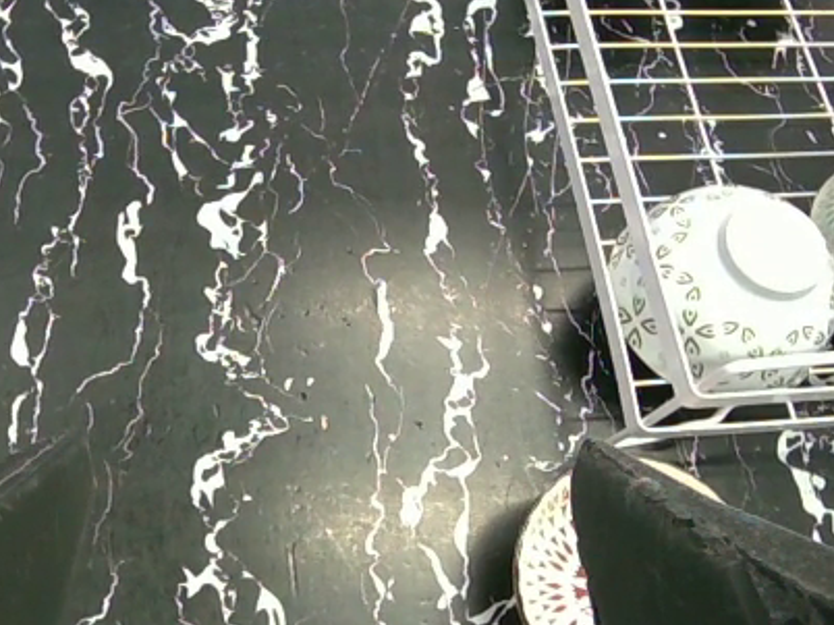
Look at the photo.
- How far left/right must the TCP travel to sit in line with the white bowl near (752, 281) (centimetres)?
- The left/right gap between the gripper fingers and the white bowl near (752, 281) measures 18.8 centimetres right.
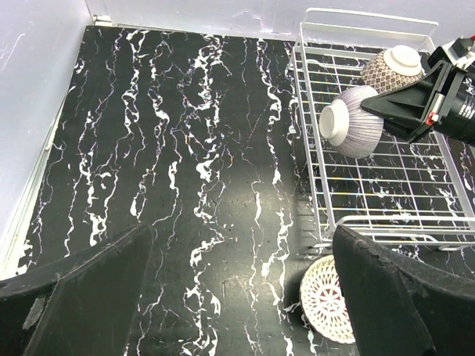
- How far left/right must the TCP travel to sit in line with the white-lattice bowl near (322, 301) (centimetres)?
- The left/right gap between the gripper fingers and the white-lattice bowl near (322, 301) measures 11.3 centimetres right.
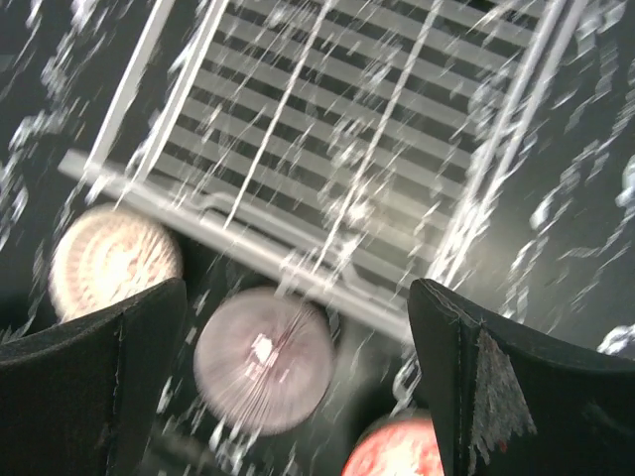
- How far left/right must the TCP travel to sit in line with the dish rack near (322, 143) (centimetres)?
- The left/right gap between the gripper fingers and the dish rack near (322, 143) measures 1.6 centimetres right.
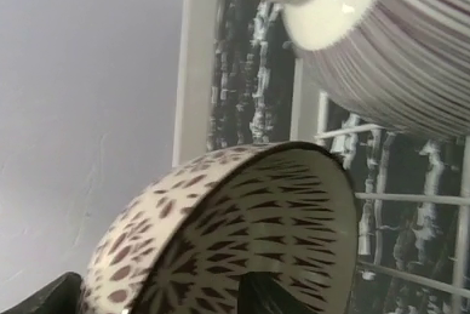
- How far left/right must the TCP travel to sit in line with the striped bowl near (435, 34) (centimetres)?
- The left/right gap between the gripper fingers and the striped bowl near (435, 34) measures 6.3 centimetres right.
